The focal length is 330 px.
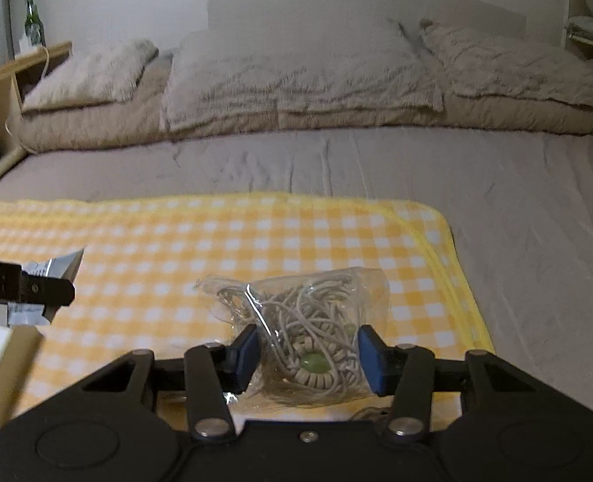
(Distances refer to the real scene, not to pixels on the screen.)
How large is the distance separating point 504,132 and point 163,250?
0.858 m

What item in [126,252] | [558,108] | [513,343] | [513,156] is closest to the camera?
[513,343]

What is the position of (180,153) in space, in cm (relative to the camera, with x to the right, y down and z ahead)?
(-25.8, -19.5, 68.8)

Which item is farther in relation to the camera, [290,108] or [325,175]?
[290,108]

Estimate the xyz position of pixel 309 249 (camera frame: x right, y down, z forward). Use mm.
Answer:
(16, 11, 415)

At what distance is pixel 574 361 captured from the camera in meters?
0.244

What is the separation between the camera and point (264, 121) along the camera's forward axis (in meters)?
0.740

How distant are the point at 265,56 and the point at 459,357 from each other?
0.785m

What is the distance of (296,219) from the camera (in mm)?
462

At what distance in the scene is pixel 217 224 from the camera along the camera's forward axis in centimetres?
46.1

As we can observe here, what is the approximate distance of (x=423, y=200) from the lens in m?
0.493

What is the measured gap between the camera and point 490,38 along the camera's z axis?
779 millimetres

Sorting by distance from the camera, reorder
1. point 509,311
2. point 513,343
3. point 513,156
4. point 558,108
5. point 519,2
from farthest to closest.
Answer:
point 519,2 > point 558,108 > point 513,156 > point 509,311 > point 513,343

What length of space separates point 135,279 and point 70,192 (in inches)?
14.42

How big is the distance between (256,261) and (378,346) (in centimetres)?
30.7

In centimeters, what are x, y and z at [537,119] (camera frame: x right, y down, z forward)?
(68.1, -35.5, 71.2)

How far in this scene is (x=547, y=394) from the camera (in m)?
0.053

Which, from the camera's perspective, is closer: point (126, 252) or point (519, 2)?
point (126, 252)

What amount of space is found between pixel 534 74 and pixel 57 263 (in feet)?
3.686

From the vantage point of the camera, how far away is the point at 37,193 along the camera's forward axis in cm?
57.4

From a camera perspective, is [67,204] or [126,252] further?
[67,204]

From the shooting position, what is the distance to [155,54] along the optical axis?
89.3cm

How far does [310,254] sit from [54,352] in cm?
34.0
